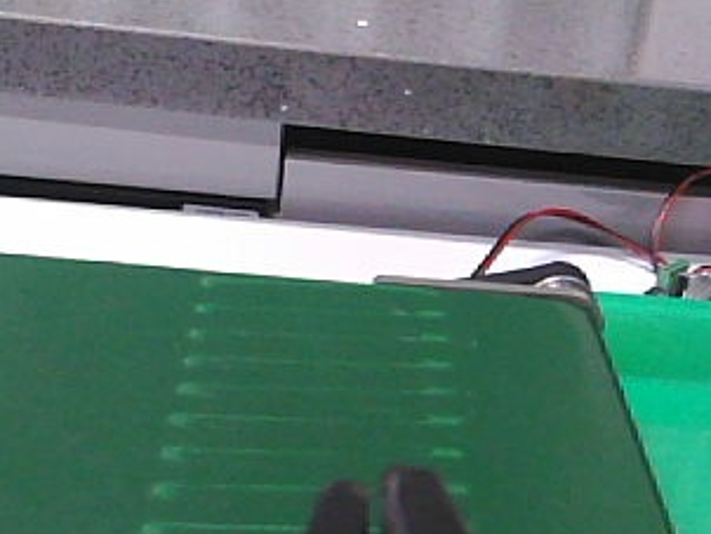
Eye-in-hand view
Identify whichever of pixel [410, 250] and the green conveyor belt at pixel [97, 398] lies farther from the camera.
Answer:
Pixel [410, 250]
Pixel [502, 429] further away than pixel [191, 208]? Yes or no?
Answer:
No
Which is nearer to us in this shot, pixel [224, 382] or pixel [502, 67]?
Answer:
Pixel [224, 382]
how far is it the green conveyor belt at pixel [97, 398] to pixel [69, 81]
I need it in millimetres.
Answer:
250 mm
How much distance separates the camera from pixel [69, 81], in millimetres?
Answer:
530 mm
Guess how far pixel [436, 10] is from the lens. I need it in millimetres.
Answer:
599 mm
